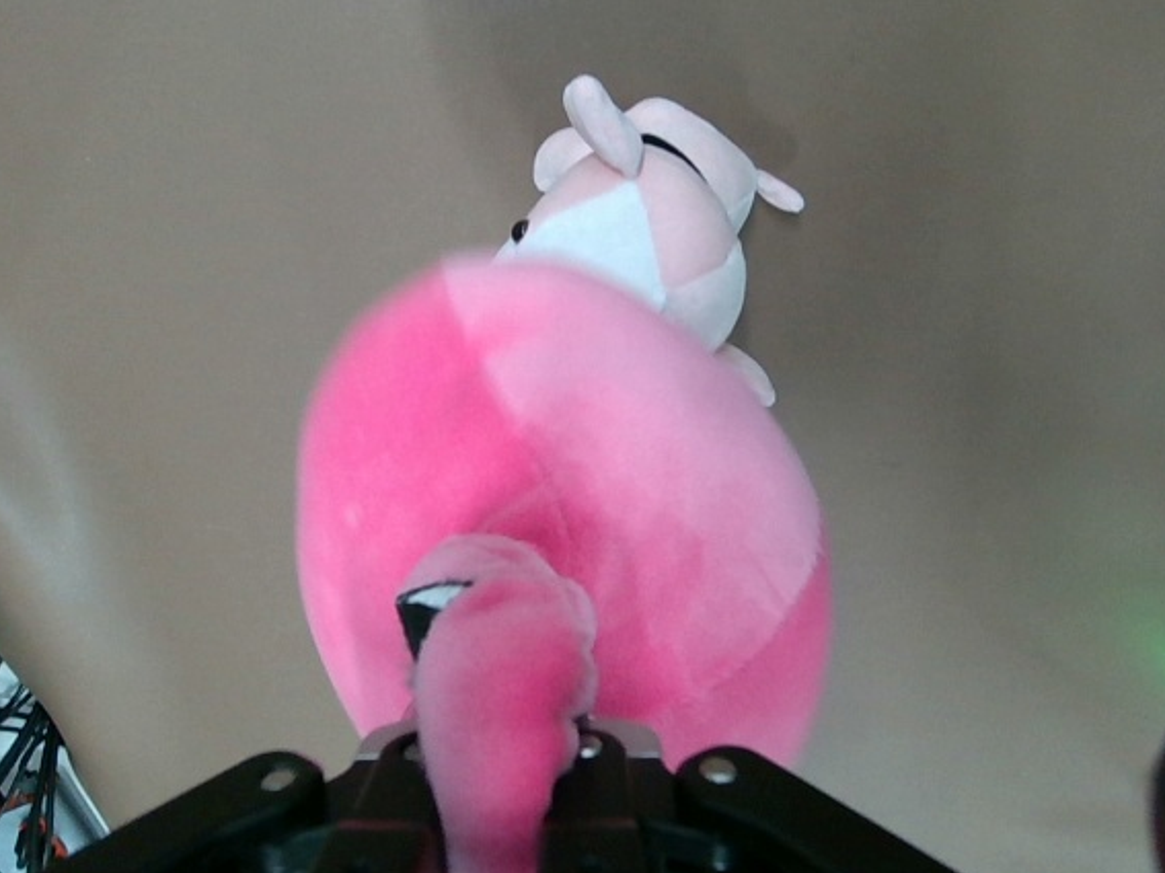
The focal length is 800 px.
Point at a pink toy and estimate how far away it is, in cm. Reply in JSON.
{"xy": [535, 461], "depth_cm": 16.6}
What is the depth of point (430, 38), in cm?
41.9
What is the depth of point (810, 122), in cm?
44.3
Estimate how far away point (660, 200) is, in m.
0.318
